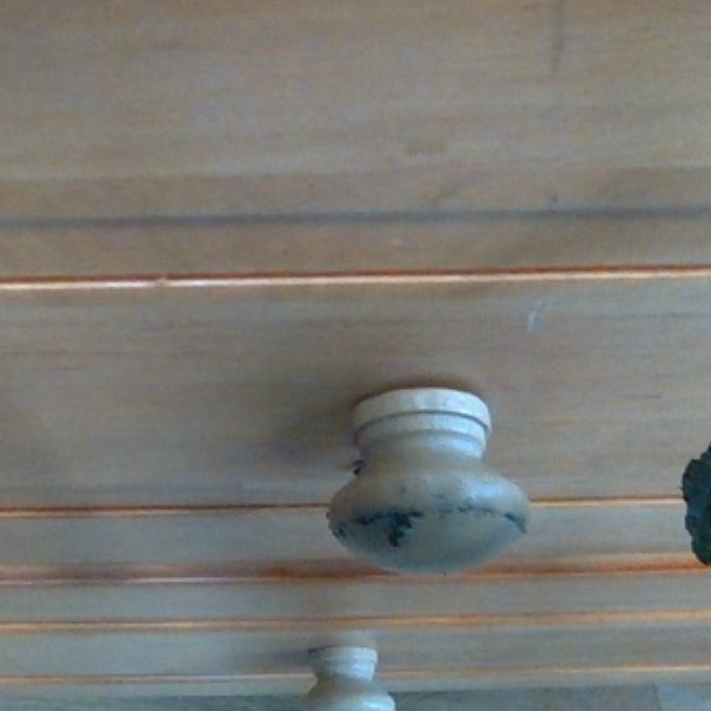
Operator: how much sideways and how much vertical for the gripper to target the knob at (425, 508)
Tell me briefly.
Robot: Needs 1.3 centimetres to the right and 0.5 centimetres down to point at the knob at (425, 508).
